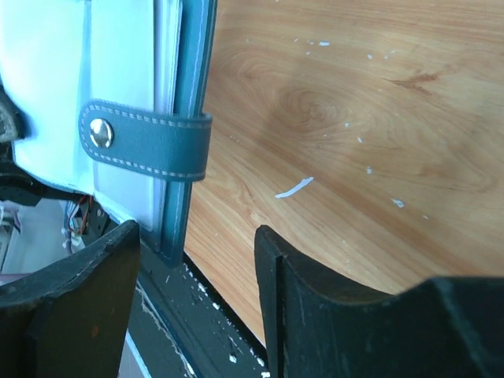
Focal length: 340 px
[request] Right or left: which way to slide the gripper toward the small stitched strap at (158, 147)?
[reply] Pretty sure it's left.
